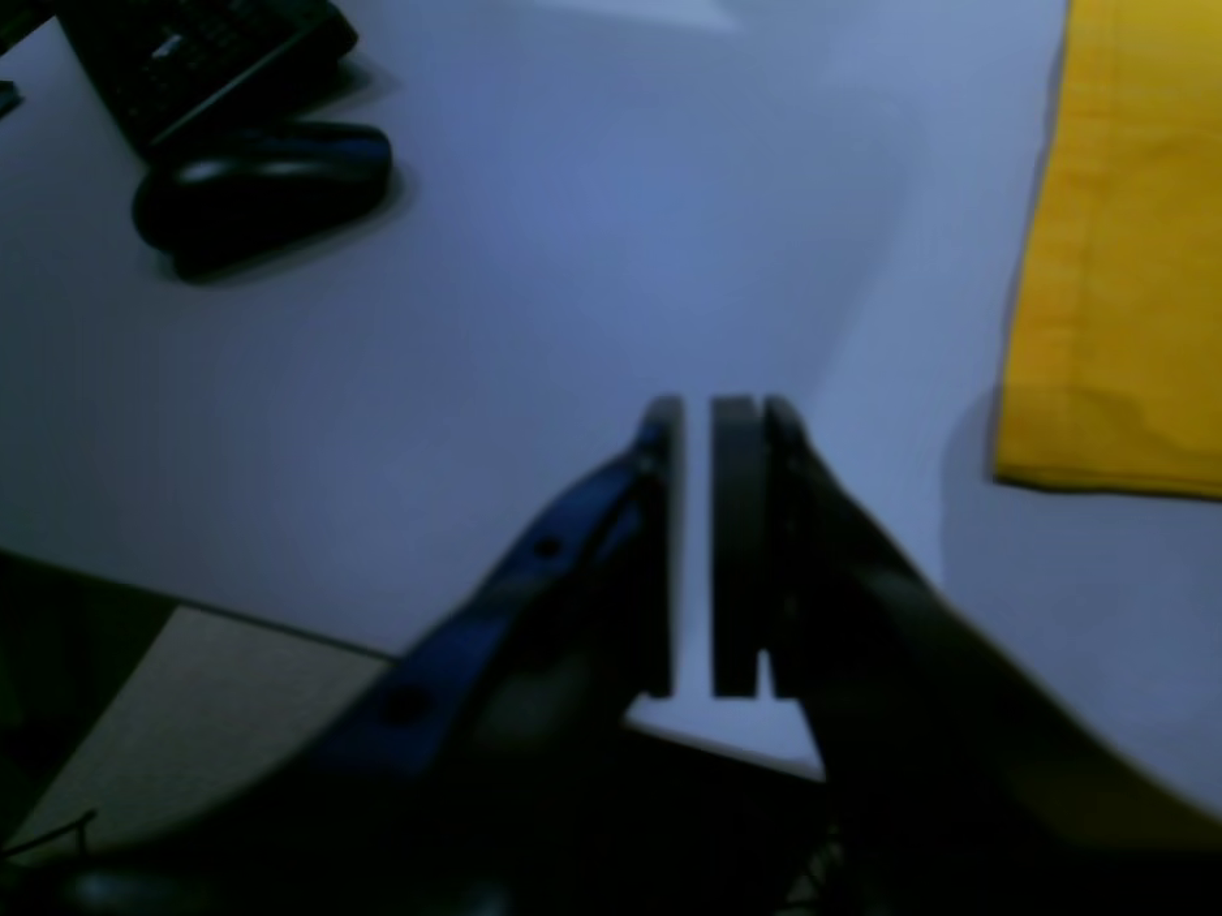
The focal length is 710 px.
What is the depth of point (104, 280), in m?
0.326
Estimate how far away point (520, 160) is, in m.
0.336
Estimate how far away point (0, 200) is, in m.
0.389
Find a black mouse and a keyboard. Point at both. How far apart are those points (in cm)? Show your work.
Black mouse: pixel (258, 188), depth ≈ 30.7 cm
Keyboard: pixel (201, 51), depth ≈ 39.1 cm
Offset in the image plane ≈ 14.3 cm
Depth offset = 39.1 − 30.7 = 8.4 cm
Distance = √(offset in the image plane² + depth offset²) = √(14.3² + 8.4²) = 16.6 cm
